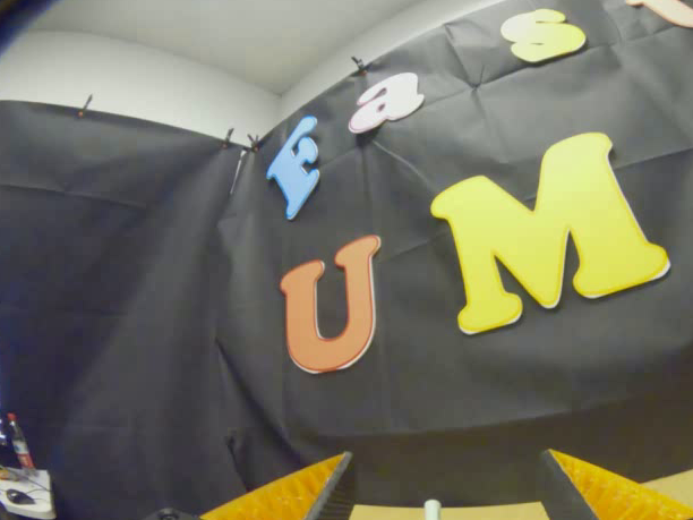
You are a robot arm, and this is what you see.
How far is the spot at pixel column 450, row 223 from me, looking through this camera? The depth is 65.2 centimetres.
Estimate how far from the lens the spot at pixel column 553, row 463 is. It's 10.6 centimetres away.
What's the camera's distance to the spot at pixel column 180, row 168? That's 125.4 centimetres.
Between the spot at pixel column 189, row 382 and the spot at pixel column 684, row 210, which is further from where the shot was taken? The spot at pixel column 189, row 382 lies farther out.
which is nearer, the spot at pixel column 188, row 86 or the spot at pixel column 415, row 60 Going with the spot at pixel column 415, row 60.
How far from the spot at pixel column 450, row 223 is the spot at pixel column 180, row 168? ~109.1 centimetres
